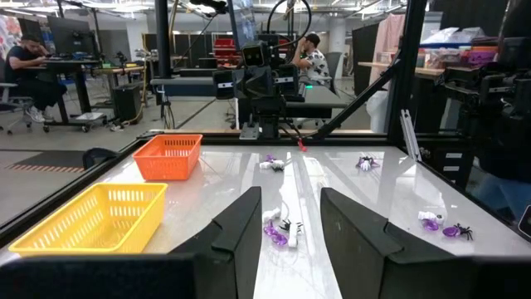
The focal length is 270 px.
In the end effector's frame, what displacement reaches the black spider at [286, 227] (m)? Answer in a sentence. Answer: The hand-frame displacement from the fingertips to the black spider at [286, 227] is 0.016 metres to the right, 0.178 metres down and 0.231 metres forward.
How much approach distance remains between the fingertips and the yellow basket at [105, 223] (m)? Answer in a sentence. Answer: To be level with the yellow basket at [105, 223], the gripper must still advance 0.239 metres.
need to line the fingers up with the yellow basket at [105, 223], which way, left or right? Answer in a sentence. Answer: Horizontally, the yellow basket at [105, 223] is offset from the gripper to the left.
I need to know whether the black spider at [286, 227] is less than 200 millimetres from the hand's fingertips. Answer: no
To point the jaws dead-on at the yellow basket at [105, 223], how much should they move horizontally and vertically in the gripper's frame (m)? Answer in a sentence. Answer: To line the gripper up with the yellow basket at [105, 223] in its own frame, it should move 0.252 metres to the left and 0.180 metres down.
